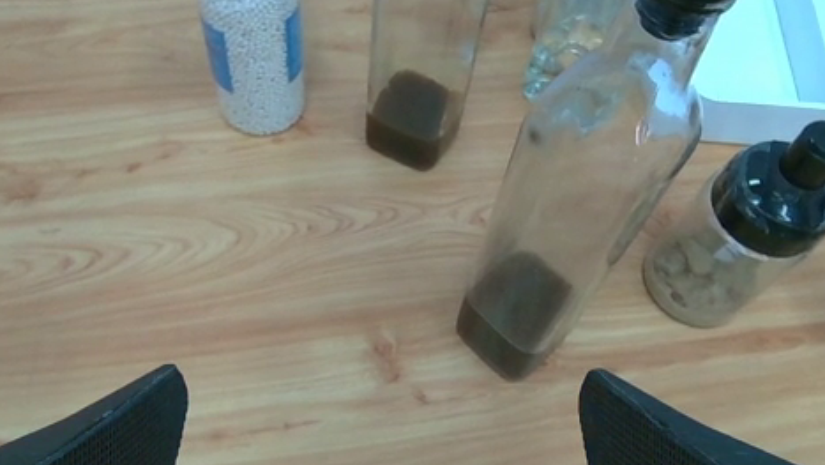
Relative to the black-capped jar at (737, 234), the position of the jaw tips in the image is lower.
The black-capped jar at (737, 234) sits 27.1 cm from the gripper's fingertips.
